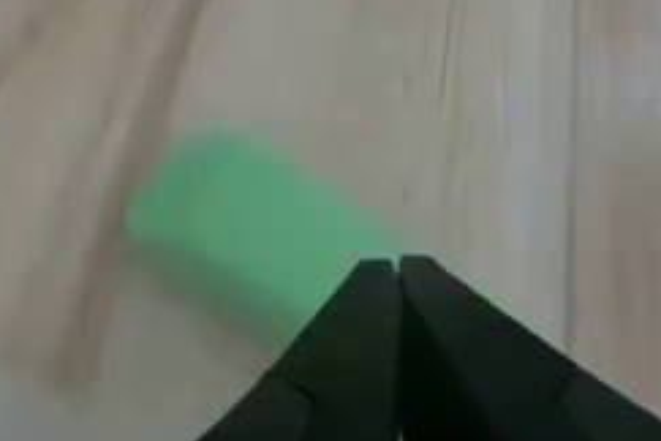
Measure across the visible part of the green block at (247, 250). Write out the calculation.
Actual span ≈ 2.7 cm
Opposite edges: (207, 310), (304, 169)
Span in pixels = √((304 - 207)² + (310 - 169)²) = 171 px
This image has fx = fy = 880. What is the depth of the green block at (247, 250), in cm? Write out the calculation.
Depth = focal length × actual span / span in pixels = 880 × 2.7 / 171 = 13.9 cm
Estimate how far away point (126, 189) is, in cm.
13.2
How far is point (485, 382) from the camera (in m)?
0.072
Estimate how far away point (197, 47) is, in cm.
14.9
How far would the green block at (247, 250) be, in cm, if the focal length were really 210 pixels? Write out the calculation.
Depth = focal length × actual span / span in pixels = 210 × 2.7 / 171 = 3.3 cm
